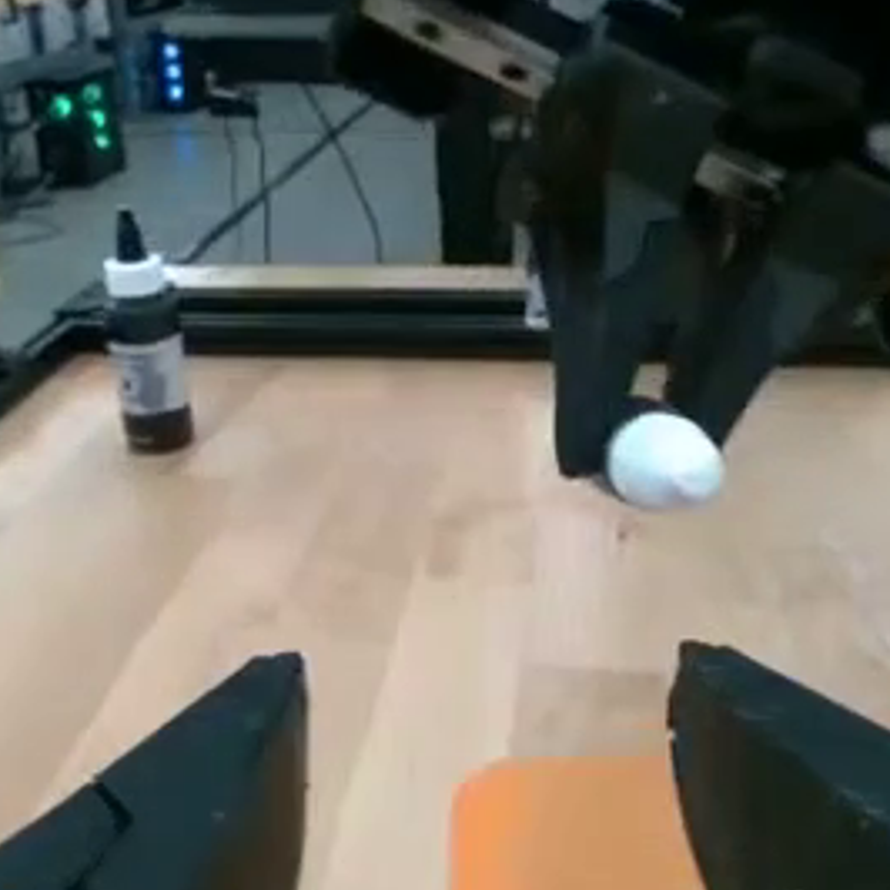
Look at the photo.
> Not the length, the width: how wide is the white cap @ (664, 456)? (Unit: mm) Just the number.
19
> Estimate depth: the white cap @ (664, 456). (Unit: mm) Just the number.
183
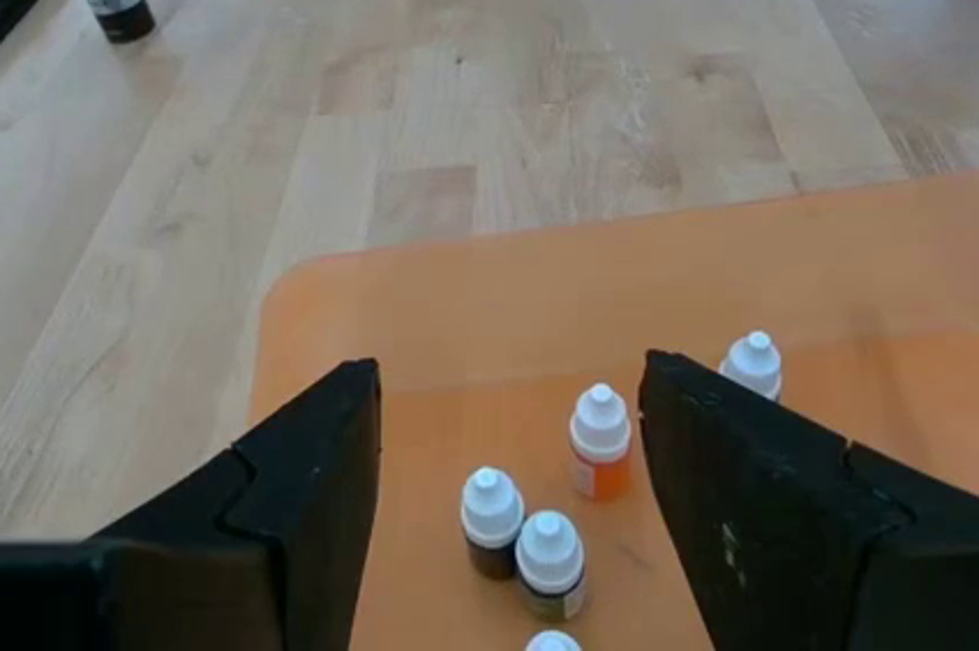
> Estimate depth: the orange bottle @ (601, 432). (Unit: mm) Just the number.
210
